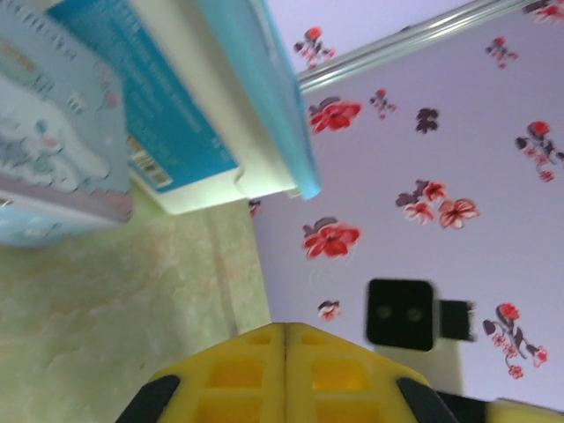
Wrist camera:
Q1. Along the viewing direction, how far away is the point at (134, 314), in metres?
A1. 0.314 metres

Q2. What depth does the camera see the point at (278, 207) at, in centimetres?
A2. 75.7 centimetres

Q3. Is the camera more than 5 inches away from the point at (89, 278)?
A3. yes

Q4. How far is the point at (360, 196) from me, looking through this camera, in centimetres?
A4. 70.8 centimetres

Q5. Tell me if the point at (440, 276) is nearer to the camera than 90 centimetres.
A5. yes

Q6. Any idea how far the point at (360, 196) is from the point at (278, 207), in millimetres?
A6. 178 millimetres

